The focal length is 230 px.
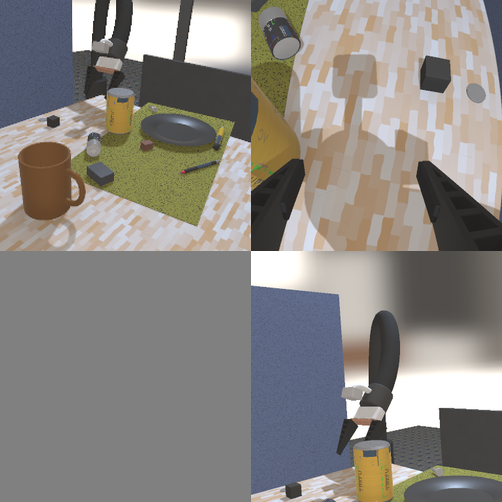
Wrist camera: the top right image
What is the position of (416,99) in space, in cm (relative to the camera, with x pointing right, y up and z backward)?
(3.9, 2.5, -21.9)

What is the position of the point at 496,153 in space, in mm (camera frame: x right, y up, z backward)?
(121, -28, -204)

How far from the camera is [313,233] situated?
0.170 metres

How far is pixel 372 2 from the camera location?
26.7 centimetres

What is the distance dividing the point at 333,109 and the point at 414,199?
4.35 inches

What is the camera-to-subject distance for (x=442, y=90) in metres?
0.218

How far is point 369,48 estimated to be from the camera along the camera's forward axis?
238 mm

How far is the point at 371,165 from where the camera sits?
19.4 cm

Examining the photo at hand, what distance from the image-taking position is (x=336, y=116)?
20.8cm

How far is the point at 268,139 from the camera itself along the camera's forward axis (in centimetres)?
12.0

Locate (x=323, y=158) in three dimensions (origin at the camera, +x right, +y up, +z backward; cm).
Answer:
(-4.7, -2.9, -19.3)

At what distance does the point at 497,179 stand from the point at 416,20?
20.5 cm

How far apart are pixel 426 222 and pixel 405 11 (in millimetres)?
244

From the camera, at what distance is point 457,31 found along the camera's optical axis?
0.257 metres

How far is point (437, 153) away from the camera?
20.1cm
